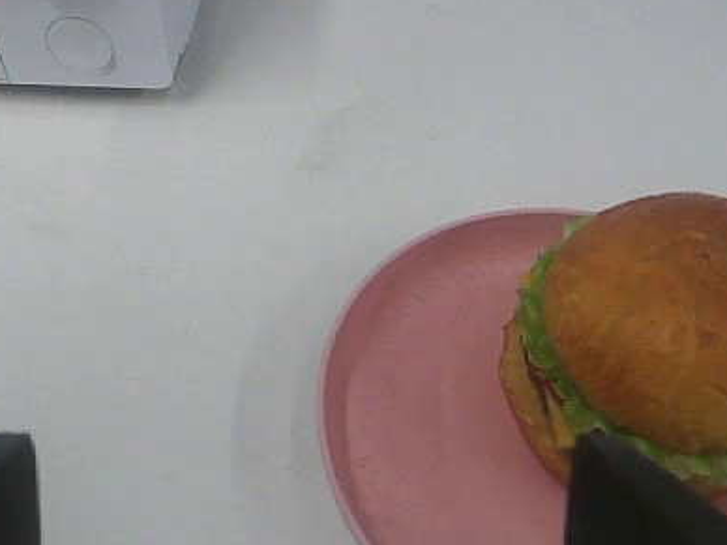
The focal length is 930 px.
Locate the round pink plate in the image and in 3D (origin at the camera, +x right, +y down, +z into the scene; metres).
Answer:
[428, 441], at (0.027, 0.070, 0.394)

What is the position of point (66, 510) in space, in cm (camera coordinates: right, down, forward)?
(-12.0, 9.6, 37.5)

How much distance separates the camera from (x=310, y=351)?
0.427m

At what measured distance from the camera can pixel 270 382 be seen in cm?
41.6

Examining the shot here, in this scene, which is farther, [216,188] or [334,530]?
[216,188]

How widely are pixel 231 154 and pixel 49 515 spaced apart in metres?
0.218

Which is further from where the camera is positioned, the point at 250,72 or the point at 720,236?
the point at 250,72

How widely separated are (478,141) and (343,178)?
0.263ft

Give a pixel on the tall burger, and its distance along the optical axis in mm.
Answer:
(681, 336), 322 mm

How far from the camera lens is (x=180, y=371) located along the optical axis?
16.47 inches

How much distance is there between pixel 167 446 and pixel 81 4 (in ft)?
0.769

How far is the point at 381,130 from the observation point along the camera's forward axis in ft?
1.719

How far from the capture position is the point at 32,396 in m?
0.408

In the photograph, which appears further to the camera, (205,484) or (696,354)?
(205,484)

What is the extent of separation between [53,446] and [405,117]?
10.40 inches

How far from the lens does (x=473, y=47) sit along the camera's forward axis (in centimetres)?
57.2

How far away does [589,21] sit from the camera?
1.941 feet

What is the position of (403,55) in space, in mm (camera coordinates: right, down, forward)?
(24, -132, 567)

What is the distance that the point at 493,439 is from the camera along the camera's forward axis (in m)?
0.395
